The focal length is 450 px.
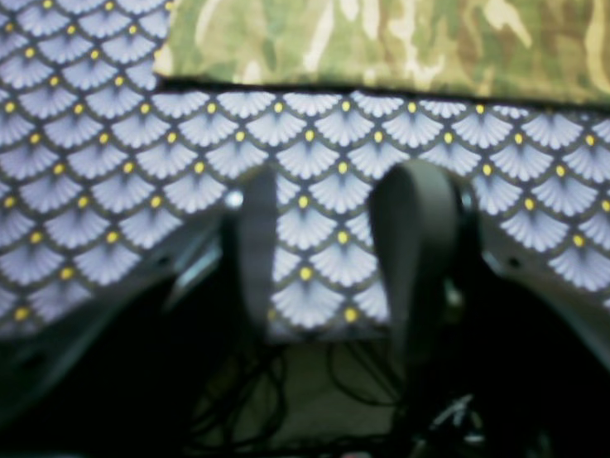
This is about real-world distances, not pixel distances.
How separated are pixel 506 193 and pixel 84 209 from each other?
221 mm

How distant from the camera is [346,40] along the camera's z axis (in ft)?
0.90

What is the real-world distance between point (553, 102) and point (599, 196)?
0.06 m

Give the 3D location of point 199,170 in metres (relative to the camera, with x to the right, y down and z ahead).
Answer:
(-0.056, -0.032, 0.249)

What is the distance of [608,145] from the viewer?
232 millimetres

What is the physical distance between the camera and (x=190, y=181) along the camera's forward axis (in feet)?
0.81

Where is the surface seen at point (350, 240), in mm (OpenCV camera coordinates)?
(23, 6, 225)

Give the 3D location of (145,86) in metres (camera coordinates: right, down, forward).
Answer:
(-0.095, -0.086, 0.276)

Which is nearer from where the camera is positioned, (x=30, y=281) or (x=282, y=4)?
(x=30, y=281)

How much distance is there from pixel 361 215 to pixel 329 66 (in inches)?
3.84

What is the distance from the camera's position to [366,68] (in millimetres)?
263

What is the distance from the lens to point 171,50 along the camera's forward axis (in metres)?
0.28

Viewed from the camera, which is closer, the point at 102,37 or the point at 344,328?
the point at 344,328

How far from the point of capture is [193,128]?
0.26 m

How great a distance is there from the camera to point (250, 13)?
29.0 cm

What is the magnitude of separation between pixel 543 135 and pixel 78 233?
0.25 metres

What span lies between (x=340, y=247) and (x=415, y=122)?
0.09 meters

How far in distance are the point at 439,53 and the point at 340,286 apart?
6.13 inches

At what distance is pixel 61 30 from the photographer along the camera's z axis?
30.0 centimetres

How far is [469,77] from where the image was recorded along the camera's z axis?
25.5 cm

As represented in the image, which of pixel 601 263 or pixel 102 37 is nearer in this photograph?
pixel 601 263
